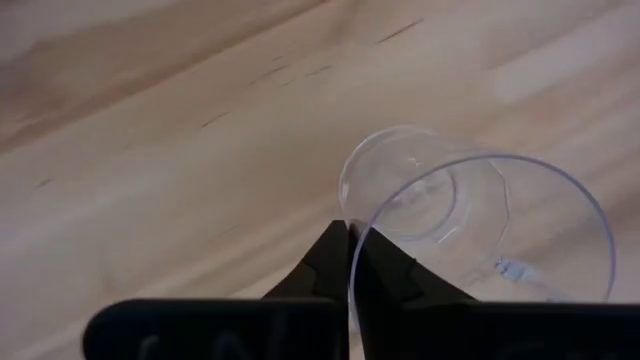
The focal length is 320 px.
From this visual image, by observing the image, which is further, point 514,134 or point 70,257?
point 514,134

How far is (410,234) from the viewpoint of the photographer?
0.623 ft

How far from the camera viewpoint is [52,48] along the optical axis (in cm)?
14.2

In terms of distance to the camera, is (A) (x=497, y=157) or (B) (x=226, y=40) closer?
(B) (x=226, y=40)

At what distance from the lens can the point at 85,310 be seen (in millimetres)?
166

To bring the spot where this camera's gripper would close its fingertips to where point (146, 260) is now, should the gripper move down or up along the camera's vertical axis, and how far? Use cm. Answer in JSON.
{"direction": "down", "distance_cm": 2.1}

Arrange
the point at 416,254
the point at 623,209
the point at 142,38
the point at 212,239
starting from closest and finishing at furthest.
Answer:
the point at 142,38, the point at 212,239, the point at 416,254, the point at 623,209

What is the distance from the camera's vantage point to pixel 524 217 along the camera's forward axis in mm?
202

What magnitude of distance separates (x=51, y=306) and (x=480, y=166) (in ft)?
0.797

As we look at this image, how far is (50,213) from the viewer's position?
15.5 cm

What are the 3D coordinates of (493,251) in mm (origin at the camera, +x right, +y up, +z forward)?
(108, -43, 203)

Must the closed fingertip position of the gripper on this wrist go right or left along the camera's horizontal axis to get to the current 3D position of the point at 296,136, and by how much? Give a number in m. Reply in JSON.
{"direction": "left", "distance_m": 0.023}

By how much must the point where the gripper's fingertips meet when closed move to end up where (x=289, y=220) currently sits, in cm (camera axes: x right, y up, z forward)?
(-2.8, -0.1, 6.6)

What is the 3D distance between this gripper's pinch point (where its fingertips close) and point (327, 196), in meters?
0.069

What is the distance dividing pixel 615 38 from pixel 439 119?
11.9cm

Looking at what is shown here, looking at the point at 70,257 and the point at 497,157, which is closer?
the point at 70,257

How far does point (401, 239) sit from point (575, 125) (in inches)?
5.04

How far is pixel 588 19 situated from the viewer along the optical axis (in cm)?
18.4

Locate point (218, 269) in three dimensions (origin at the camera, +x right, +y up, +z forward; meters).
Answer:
(-0.056, -0.047, 0.174)

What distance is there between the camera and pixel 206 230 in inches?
6.66

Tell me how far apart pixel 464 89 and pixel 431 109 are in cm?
2.2

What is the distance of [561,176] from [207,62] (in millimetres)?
217

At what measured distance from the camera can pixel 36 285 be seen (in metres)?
0.160

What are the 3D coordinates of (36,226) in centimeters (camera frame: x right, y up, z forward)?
(-13.8, -2.1, 15.5)

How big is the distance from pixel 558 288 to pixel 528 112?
0.405 feet

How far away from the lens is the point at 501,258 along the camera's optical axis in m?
0.205

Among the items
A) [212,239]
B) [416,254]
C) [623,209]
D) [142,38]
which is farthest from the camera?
[623,209]
